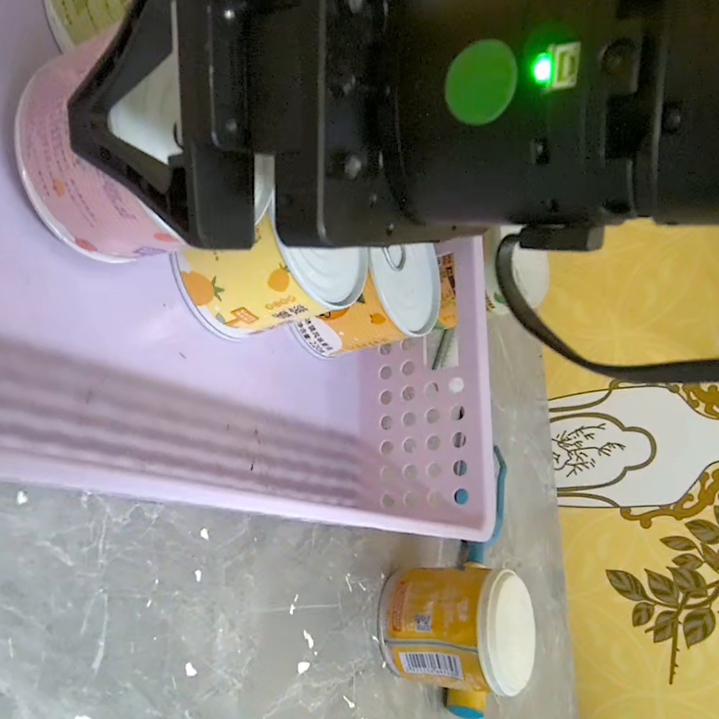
length the yellow can at (456, 617) please
It measures roughly 9.1 cm.
What's the distance to the yellow can at (456, 617) from the camera position?
36.5 cm or so.
